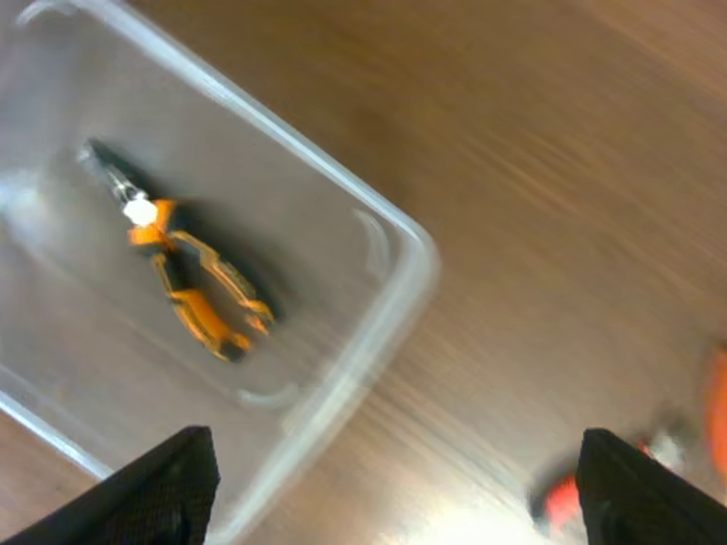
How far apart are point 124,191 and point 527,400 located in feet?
0.932

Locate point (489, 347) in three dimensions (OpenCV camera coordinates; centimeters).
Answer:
(7.8, 4.6, 30.0)

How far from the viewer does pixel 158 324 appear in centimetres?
33.5

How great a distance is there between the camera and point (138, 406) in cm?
34.7

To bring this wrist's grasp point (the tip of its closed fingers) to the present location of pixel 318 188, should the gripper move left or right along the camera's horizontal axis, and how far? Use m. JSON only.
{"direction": "left", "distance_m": 0.032}

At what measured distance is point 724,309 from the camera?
274mm

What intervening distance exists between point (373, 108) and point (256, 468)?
24.9 cm

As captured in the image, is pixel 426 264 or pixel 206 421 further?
pixel 206 421

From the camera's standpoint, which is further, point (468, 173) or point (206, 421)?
point (206, 421)

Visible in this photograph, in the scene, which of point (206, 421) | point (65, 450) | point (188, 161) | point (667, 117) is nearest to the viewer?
point (667, 117)

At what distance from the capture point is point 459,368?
0.305 m

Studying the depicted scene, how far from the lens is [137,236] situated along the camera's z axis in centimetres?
30.6

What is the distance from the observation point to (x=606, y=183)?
27.7 centimetres

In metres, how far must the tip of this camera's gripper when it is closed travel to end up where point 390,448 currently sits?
0.240

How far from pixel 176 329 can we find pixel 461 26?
0.260 metres

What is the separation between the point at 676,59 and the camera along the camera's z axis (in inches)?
10.31

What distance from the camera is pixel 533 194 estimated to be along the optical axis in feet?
0.933

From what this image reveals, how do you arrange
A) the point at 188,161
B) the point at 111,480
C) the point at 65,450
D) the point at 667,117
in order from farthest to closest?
the point at 65,450 → the point at 188,161 → the point at 667,117 → the point at 111,480

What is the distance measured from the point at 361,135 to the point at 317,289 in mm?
99

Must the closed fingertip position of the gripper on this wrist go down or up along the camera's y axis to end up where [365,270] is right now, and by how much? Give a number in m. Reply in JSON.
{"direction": "up", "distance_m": 0.036}

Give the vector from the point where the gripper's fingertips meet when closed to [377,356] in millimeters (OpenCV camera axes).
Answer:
(4, 19, 219)

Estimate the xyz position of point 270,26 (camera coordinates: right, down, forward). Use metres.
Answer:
(-0.056, -0.148, 0.297)

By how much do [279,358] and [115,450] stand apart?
0.466 feet

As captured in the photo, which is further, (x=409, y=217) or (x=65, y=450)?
(x=65, y=450)

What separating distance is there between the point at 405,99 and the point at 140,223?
0.579 ft

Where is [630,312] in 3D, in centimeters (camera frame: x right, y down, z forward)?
(15.9, 2.4, 28.3)

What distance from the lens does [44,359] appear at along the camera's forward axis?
354 mm
